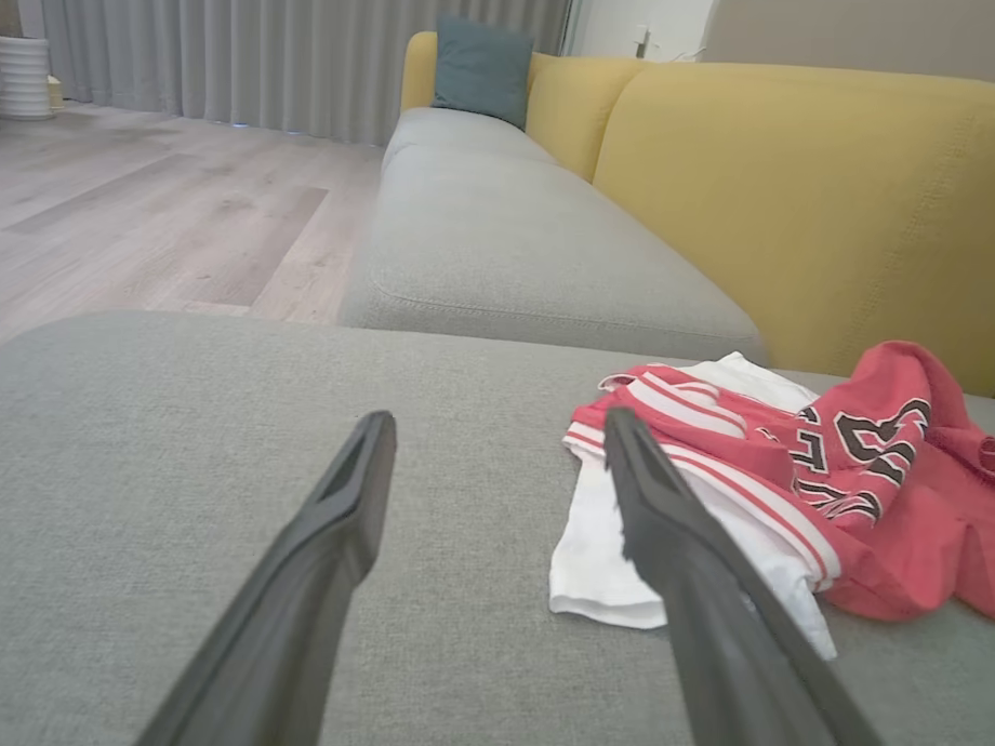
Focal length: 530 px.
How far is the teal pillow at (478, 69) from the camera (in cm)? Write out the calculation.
Physical size: about 42.7 cm
Edges: (437, 59), (526, 82)
Size in pixels = sqrt((526 - 437)^2 + (82 - 59)^2) = 92 px
Distance = focal length * physical size / size in pixels = 530 * 42.7 / 92 = 246.0 cm
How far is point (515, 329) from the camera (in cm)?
62.0
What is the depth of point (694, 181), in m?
1.008
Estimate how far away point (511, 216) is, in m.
0.851
